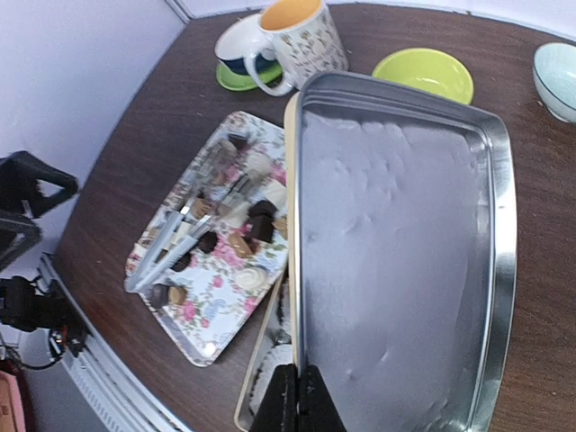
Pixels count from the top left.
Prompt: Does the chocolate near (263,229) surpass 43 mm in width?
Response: no

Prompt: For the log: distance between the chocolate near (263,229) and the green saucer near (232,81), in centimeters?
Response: Best guess: 27.1 cm.

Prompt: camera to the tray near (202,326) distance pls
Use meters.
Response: Roughly 0.343 m.

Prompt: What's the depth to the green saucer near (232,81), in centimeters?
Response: Its depth is about 45.7 cm.

